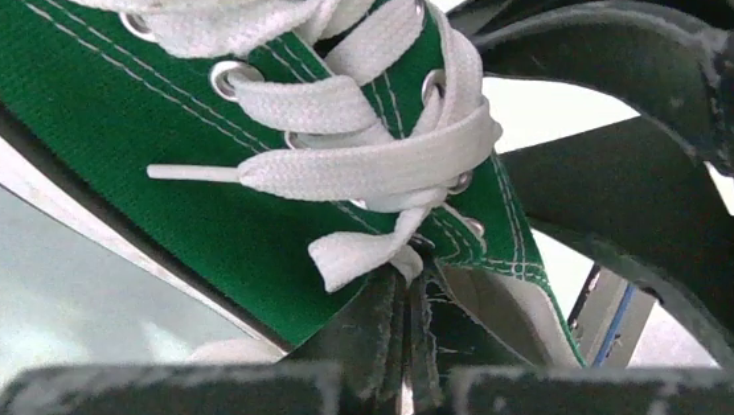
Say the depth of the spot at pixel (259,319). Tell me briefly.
Estimated at 126 mm.
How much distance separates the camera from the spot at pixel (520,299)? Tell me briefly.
142 mm or so.
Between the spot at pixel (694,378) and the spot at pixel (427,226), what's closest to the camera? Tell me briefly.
the spot at pixel (694,378)
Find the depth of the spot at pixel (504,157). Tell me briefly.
Roughly 185 mm.
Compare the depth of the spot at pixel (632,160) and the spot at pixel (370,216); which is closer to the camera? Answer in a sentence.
The spot at pixel (370,216) is closest.
